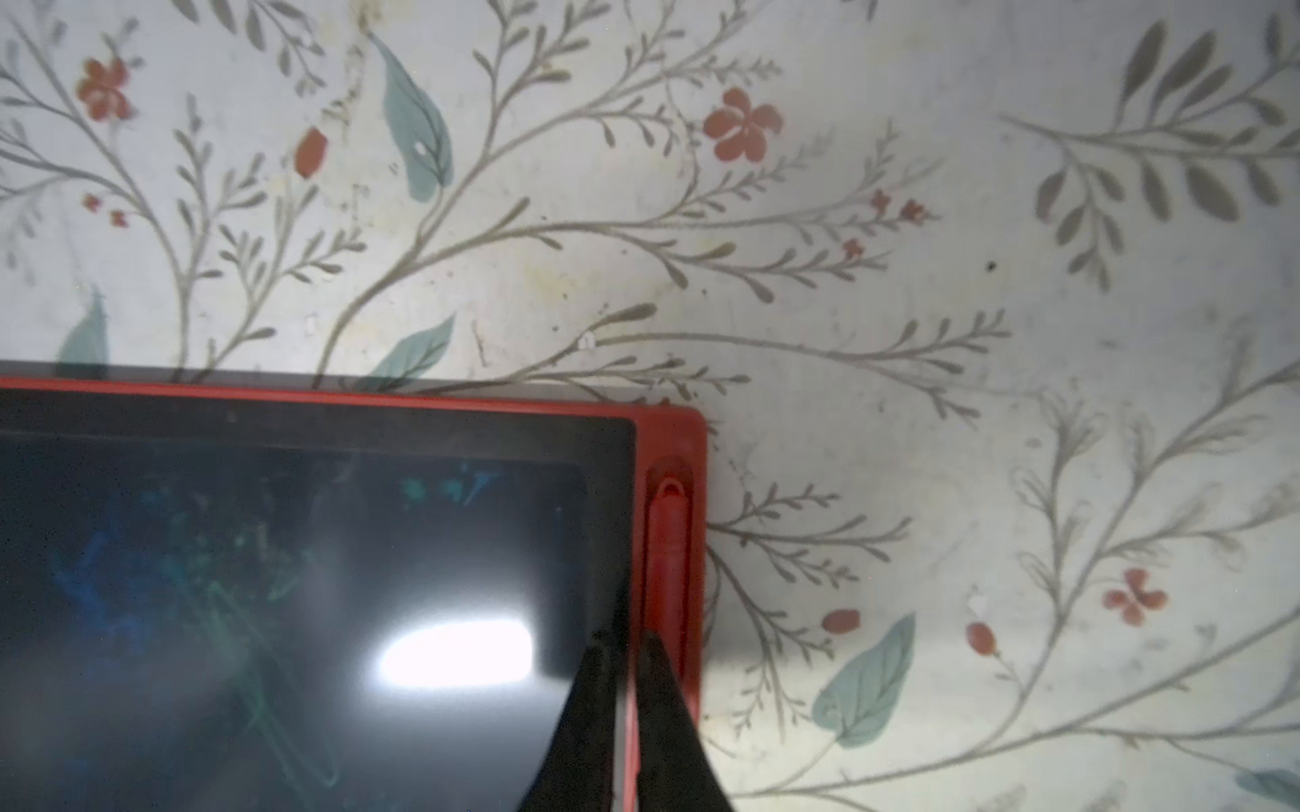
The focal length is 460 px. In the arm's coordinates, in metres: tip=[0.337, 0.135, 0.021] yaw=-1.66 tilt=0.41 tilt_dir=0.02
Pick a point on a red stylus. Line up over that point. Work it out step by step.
Red stylus: at (666, 542)
Spot straight below the gripper: (635, 630)
Offset right in the image ≈ 0.007 m
Offset up in the image ≈ 0.022 m
Image right, in the arm's axes = (cos(yaw), sin(yaw)) = (cos(-1.66), sin(-1.66)) = (-0.089, -0.996)
Image up, in the arm's axes = (-sin(yaw), cos(yaw)) = (0.996, -0.089)
Move = offset right × image right + offset up × image up = 0.007 × (-0.089, -0.996) + 0.022 × (0.996, -0.089) = (0.021, -0.009) m
Goal = tip + move = (0.337, 0.135) + (0.021, -0.009) = (0.358, 0.126) m
Distance to move = √(0.021² + (-0.009)²) = 0.023 m
Lined up before moving (within 0.02 m)? 0.023 ≥ 0.02, so no
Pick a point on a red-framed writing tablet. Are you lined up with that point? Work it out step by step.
Red-framed writing tablet: at (352, 402)
Spot straight below the gripper: (635, 630)
Offset right in the image ≈ -0.062 m
Offset up in the image ≈ 0.049 m
Image right, in the arm's axes = (cos(yaw), sin(yaw)) = (cos(-1.66), sin(-1.66)) = (-0.089, -0.996)
Image up, in the arm's axes = (-sin(yaw), cos(yaw)) = (0.996, -0.089)
Move = offset right × image right + offset up × image up = -0.062 × (-0.089, -0.996) + 0.049 × (0.996, -0.089) = (0.054, 0.057) m
Goal = tip + move = (0.337, 0.135) + (0.054, 0.057) = (0.391, 0.192) m
Distance to move = √(0.054² + 0.057²) = 0.079 m
Lined up (within 0.02 m)? 0.079 ≥ 0.02, so no
